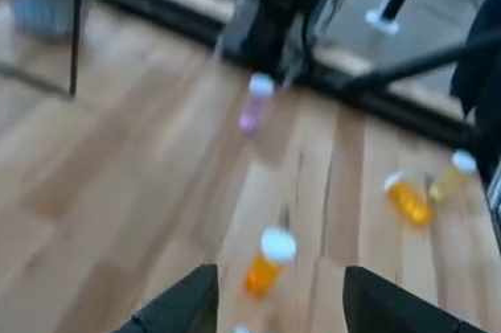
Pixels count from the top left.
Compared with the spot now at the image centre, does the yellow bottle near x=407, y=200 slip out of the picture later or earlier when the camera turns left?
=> Earlier.
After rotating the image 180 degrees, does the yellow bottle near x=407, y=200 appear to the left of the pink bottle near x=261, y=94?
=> Yes.
